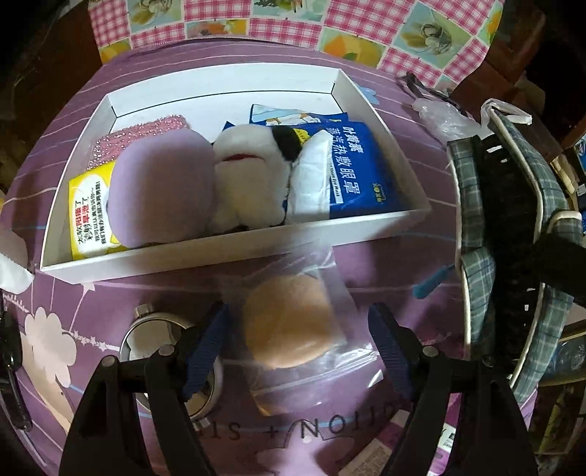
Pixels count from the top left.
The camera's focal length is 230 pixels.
If you measured from the camera, would the slipper at (476, 264) or the blue packet at (363, 172) be closer? slipper
Where along the depth axis is the point at (345, 169), counting from the camera in centimetres? Number only. 15.0
camera to the round metal tin at (154, 333) distance pls
(in centimetres) Number only. 9.7
Measure how far the white box at (220, 253) and the black-and-white plush at (249, 176) are from each other. (in centimetres) Number only. 4.3
Between the white box at (220, 253) and the lilac puff at (161, 190), what's closest to the camera? lilac puff
The black-and-white plush at (249, 176) vs the point at (306, 215): is the first one nearer the camera? Write 1 for yes and 0 for no. 1
If I'm looking through this camera, how far away is the round tan sponge at (289, 326) in centimetres? Number only. 11.3
